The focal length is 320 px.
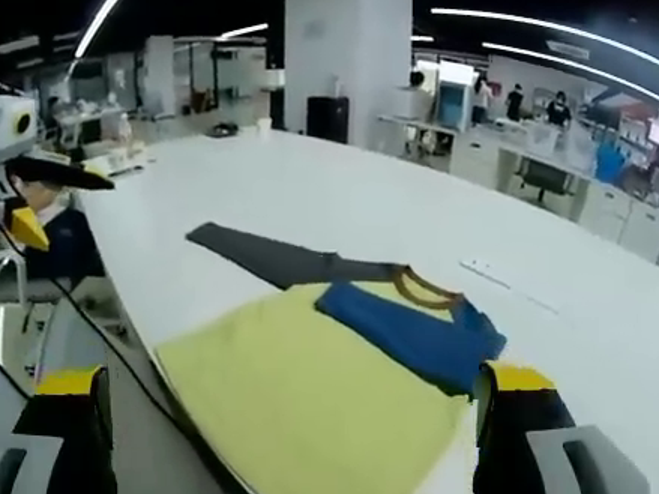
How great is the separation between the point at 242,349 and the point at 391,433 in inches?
8.90

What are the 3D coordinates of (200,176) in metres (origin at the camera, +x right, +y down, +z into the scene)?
(-0.448, -0.246, 1.023)

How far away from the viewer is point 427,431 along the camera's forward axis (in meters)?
0.317

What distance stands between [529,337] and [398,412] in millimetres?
284

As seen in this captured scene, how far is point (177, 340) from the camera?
40.5cm

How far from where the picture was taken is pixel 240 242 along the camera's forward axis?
0.657 meters

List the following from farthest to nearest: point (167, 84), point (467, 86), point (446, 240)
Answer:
point (167, 84), point (467, 86), point (446, 240)

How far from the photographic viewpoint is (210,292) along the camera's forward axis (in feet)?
1.679

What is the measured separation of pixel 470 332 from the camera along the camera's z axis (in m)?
0.451

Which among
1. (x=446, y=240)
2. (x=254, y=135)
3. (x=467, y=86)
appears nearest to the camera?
(x=446, y=240)

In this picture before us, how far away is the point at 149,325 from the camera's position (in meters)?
0.424

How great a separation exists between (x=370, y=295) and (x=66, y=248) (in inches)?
41.60

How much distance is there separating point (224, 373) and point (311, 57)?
10.855 ft

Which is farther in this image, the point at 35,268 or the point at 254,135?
the point at 254,135

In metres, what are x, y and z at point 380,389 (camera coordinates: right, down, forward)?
(0.068, 0.180, 0.371)

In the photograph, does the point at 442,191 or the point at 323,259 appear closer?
the point at 323,259

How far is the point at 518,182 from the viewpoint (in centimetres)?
294.9

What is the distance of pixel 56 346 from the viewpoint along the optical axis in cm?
21.1

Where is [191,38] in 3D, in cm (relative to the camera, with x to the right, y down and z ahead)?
(-268.8, -423.4, 494.8)

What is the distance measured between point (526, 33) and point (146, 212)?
24.027 ft

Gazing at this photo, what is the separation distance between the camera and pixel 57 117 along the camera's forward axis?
382.0cm

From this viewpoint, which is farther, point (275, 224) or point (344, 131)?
point (344, 131)

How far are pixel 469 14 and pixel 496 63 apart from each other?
2158 millimetres
